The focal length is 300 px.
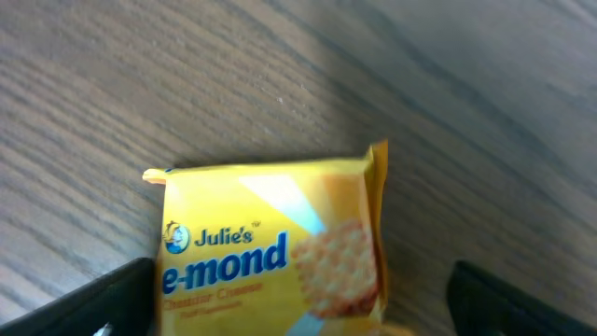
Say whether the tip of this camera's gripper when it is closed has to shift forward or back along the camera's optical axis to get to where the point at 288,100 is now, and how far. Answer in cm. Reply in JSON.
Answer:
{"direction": "forward", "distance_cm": 2.5}

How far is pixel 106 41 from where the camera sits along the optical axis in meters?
0.116

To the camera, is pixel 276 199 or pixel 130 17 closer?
pixel 276 199

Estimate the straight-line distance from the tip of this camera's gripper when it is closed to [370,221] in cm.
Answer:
2.9

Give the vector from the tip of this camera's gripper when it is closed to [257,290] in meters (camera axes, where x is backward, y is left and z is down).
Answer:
(0.012, 0.011, 0.000)

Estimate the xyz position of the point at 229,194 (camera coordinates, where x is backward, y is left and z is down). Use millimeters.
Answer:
(-91, 22, 8)

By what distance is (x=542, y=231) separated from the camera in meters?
0.122

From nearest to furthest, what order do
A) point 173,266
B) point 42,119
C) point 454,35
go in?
point 173,266 → point 42,119 → point 454,35

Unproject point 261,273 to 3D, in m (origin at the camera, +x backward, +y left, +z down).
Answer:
(-0.084, 0.011, 0.029)

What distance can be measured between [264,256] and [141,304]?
0.128 feet

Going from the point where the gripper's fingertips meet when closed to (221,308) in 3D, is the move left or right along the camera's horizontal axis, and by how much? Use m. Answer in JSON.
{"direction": "left", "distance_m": 0.020}

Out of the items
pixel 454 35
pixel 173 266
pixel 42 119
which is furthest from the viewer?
pixel 454 35

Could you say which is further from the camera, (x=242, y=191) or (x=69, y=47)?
(x=69, y=47)

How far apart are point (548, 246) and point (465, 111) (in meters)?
0.064

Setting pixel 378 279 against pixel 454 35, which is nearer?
pixel 378 279

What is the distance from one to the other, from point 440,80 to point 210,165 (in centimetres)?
10.2

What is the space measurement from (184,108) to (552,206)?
6.07 inches

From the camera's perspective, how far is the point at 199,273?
8.4 centimetres

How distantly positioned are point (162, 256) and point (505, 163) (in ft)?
0.440

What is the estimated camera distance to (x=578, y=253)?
122mm

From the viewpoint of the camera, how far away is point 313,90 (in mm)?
122

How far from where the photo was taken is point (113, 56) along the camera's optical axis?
0.115 metres

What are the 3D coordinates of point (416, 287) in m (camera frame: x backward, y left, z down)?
(-0.112, -0.043, 0.044)

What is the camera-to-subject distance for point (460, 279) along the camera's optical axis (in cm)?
8.8

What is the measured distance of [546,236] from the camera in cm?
12.2

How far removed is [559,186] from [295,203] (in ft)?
0.383

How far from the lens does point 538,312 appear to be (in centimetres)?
6.2
